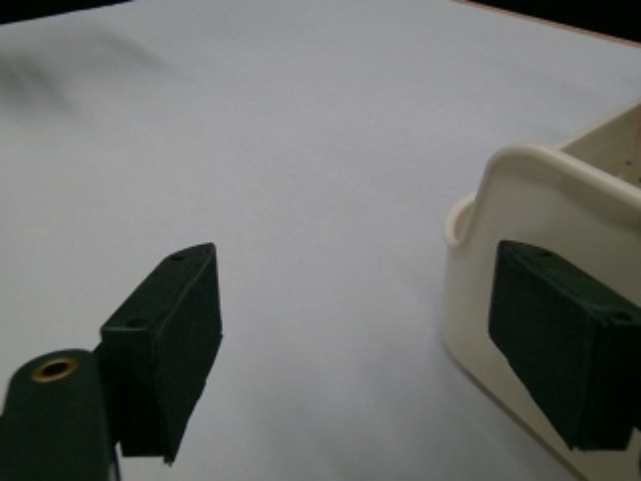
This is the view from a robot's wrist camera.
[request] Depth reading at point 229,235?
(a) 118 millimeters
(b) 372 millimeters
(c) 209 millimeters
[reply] c
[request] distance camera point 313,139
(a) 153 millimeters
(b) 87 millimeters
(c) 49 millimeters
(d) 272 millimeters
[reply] d
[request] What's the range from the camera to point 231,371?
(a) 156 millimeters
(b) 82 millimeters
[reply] a
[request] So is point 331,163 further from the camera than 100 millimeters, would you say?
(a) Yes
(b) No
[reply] a
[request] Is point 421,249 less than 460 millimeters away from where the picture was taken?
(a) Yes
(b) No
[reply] a
